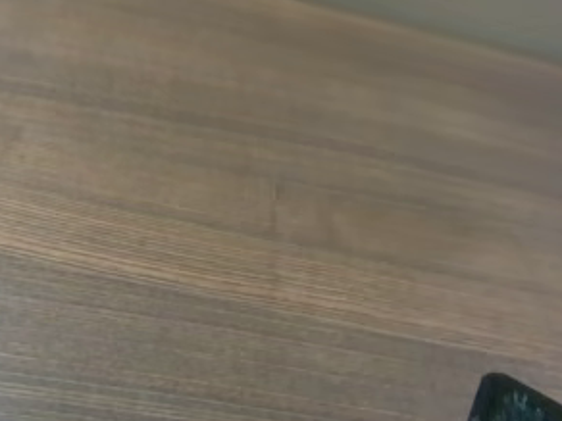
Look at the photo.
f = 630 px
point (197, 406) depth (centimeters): 27.7
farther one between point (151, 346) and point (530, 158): point (530, 158)
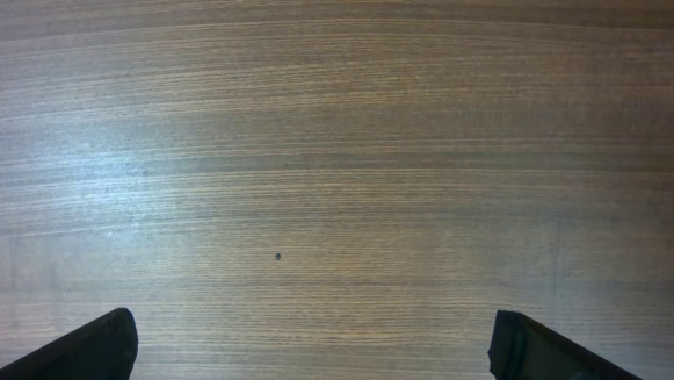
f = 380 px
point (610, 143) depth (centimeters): 32.5
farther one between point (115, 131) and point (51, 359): point (115, 131)
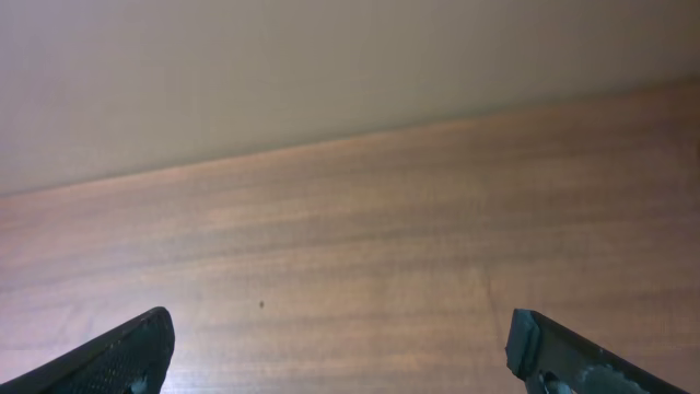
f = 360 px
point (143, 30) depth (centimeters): 50.3
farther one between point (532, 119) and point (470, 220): point (532, 119)
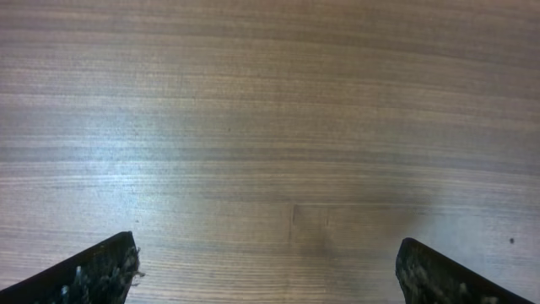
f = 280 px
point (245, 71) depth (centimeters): 30.5
